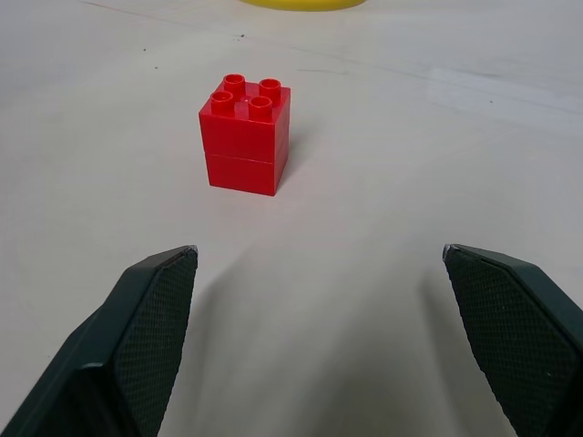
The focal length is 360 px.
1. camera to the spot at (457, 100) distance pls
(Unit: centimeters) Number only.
21.6
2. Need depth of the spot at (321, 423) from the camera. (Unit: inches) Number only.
3.6
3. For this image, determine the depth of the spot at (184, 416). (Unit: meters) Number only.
0.090
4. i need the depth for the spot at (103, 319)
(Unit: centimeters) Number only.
6.2
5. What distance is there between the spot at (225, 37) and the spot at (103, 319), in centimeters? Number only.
26.1
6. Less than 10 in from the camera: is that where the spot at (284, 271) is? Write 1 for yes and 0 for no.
1
